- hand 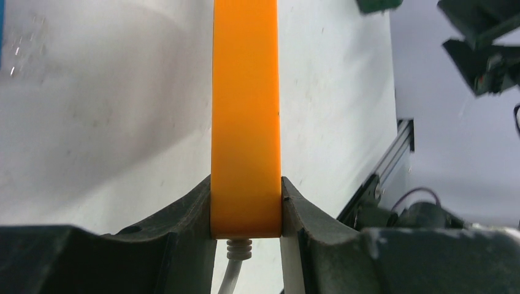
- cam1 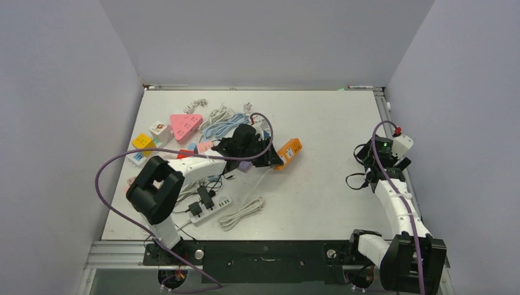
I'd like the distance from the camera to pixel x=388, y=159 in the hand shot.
566 millimetres
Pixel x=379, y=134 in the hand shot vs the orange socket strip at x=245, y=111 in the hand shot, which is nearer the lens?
The orange socket strip at x=245, y=111 in the hand shot
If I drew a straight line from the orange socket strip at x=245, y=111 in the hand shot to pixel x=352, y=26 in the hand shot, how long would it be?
348 millimetres
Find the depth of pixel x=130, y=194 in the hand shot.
197 millimetres
